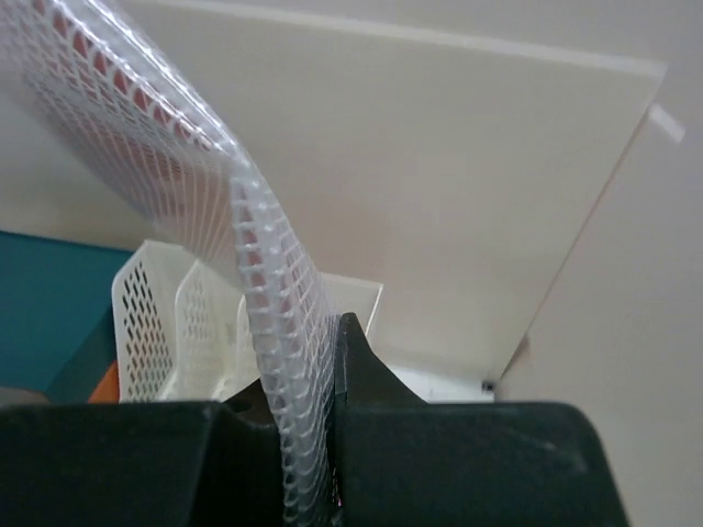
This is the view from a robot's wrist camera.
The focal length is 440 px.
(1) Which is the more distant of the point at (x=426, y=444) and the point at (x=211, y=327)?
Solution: The point at (x=211, y=327)
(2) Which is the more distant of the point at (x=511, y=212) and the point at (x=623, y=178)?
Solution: The point at (x=511, y=212)
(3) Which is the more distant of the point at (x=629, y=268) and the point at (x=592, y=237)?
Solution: The point at (x=592, y=237)
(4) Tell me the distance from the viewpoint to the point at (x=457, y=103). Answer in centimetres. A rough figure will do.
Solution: 49 cm
